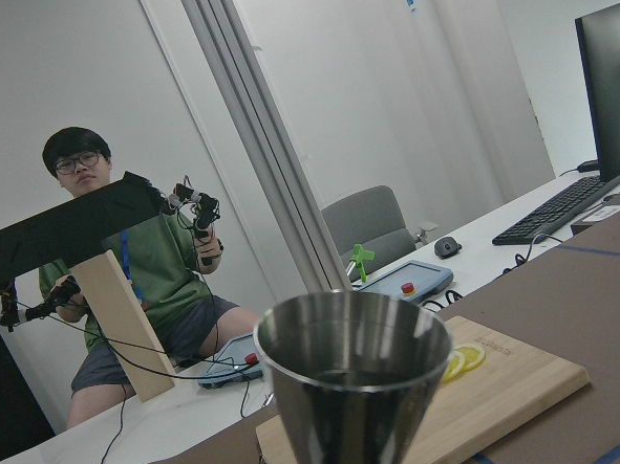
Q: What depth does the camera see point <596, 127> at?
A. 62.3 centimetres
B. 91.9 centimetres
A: B.
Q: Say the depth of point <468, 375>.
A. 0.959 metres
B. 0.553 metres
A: B.
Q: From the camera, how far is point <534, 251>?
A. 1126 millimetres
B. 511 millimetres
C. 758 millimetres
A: A.
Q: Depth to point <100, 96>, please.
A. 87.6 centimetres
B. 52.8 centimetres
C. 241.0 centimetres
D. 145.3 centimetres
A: C.
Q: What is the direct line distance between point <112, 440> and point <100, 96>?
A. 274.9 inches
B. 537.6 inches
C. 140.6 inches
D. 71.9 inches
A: D.
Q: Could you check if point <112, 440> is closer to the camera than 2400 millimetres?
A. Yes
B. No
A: A.
